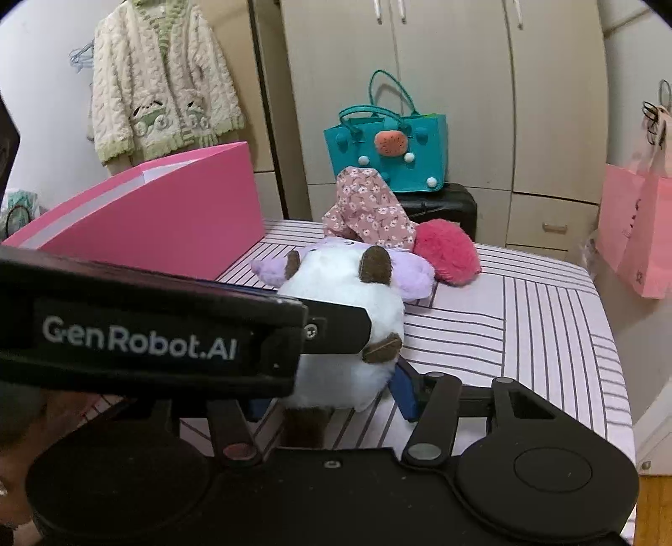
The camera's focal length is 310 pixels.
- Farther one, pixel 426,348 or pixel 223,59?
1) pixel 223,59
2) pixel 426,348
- 1)
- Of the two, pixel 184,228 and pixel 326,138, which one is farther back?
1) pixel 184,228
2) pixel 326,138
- 2)
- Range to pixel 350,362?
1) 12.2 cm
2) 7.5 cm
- 1)
